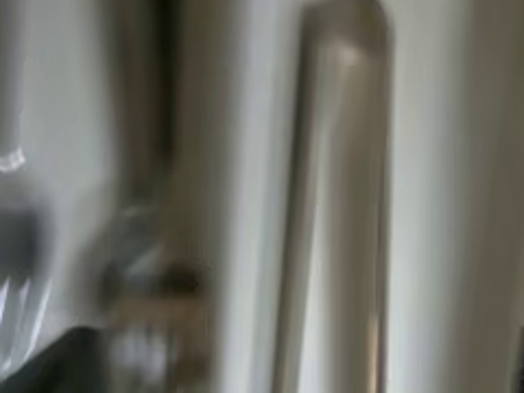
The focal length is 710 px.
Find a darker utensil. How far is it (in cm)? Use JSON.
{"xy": [153, 132], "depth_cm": 21.1}
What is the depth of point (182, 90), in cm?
20.9
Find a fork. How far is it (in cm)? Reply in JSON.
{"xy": [3, 219], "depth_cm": 21.6}
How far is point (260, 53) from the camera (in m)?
0.18
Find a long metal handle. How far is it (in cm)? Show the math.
Pixel: (339, 241)
Edges: (284, 243), (387, 246)
Apparent span = sqrt((387 - 284)**2 + (246 - 243)**2) = 103 px
Real span ~ 3.2 cm
Depth = focal length * real span / apparent span = 710 * 3.2 / 103 = 22.1 cm
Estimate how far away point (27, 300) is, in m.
0.22
